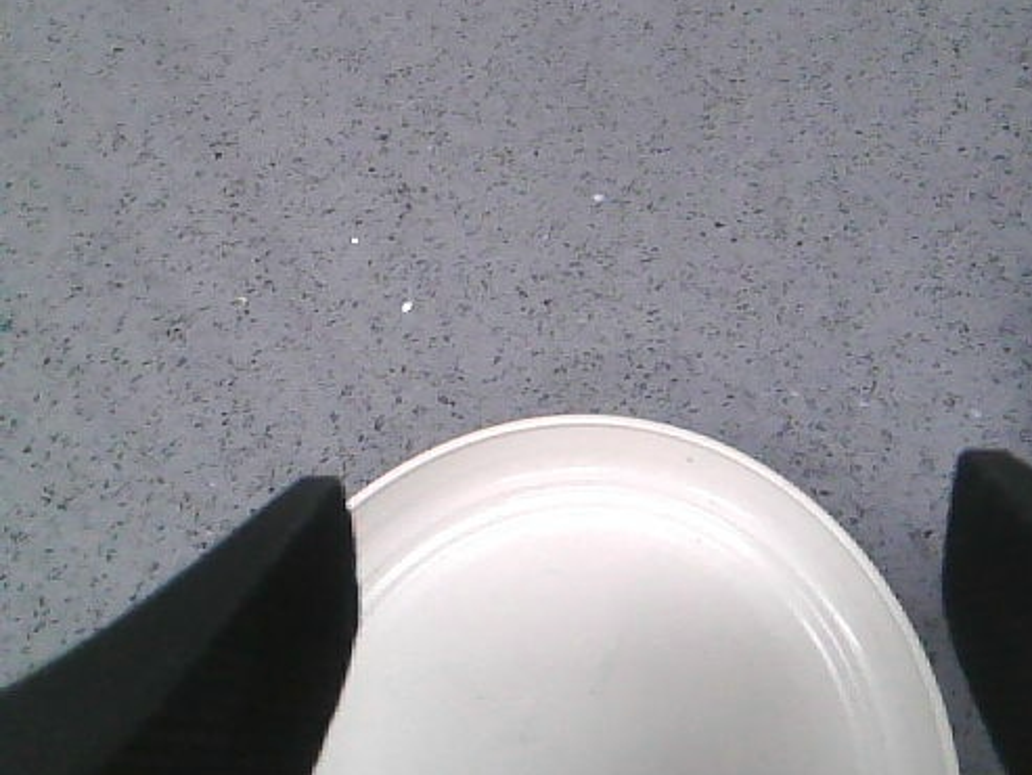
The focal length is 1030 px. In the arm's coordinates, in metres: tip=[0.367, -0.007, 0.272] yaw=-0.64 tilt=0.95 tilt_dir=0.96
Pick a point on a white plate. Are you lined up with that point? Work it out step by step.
White plate: pixel (616, 627)
Spot straight below the gripper: (658, 771)
Offset right in the picture ≈ -0.012 m
Offset up in the picture ≈ 0.038 m
Picture right, in the arm's axes = (cos(yaw), sin(yaw)) = (cos(-0.64), sin(-0.64)) = (0.802, -0.597)
Picture up, in the arm's axes = (-sin(yaw), cos(yaw)) = (0.597, 0.802)
Move = offset right × picture right + offset up × picture up = -0.012 × (0.802, -0.597) + 0.038 × (0.597, 0.802) = (0.013, 0.038) m
Target = tip + move = (0.367, -0.007) + (0.013, 0.038) = (0.380, 0.031) m
Distance to move = √(0.013² + 0.038²) = 0.040 m
Lined up (within 0.02 m)? 0.040 ≥ 0.02, so no
